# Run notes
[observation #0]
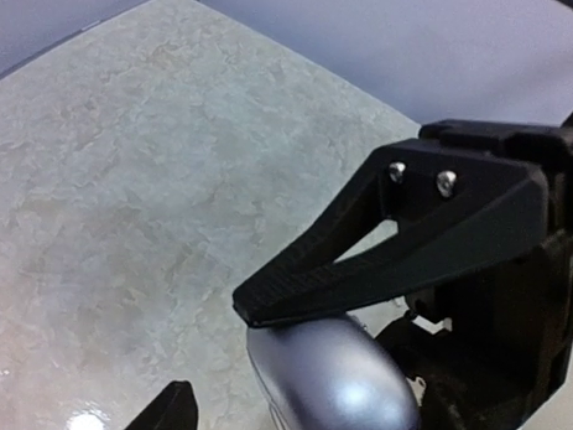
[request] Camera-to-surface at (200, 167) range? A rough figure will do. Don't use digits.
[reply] fifty-two centimetres
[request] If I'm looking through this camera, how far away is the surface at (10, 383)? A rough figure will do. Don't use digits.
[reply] thirty centimetres
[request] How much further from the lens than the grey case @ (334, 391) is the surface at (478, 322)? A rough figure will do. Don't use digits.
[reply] four centimetres
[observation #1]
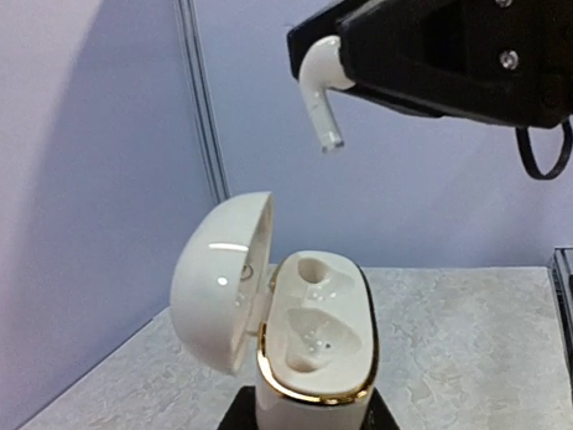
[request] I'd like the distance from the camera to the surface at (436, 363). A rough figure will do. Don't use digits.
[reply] fifty-two centimetres
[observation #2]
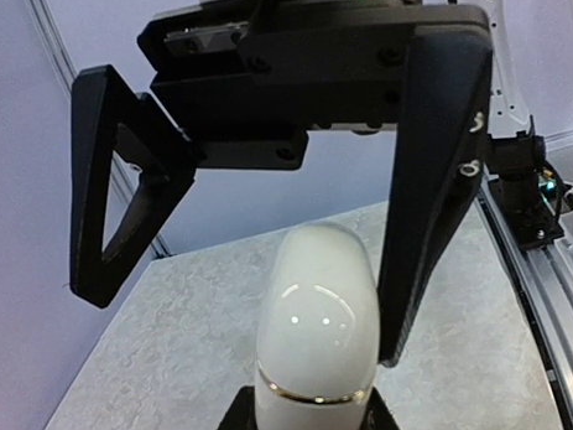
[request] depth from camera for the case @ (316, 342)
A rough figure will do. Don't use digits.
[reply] seven centimetres
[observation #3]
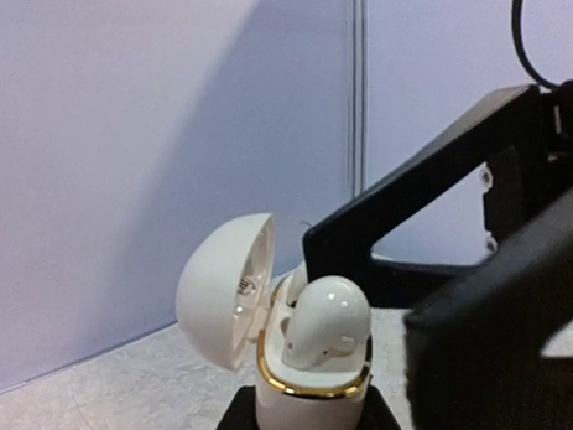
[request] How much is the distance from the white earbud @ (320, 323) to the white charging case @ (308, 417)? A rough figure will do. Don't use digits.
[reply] two centimetres
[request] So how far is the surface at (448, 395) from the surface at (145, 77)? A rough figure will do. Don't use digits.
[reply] sixty-one centimetres
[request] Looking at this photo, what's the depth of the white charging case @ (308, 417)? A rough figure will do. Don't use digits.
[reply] seven centimetres
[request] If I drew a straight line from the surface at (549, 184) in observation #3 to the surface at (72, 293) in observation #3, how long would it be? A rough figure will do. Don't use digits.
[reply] sixty-one centimetres
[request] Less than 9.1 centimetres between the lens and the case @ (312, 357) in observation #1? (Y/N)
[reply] Y
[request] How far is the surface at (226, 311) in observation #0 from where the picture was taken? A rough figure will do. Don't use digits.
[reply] forty-two centimetres
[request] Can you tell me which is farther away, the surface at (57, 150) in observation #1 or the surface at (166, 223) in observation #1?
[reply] the surface at (166, 223) in observation #1
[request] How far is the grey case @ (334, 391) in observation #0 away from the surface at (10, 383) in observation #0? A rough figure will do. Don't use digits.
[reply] thirty-six centimetres
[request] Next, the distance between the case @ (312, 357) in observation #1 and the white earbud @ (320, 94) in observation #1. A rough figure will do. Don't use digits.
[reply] seven centimetres
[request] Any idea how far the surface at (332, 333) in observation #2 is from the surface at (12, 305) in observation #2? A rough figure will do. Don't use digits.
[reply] seventy-one centimetres
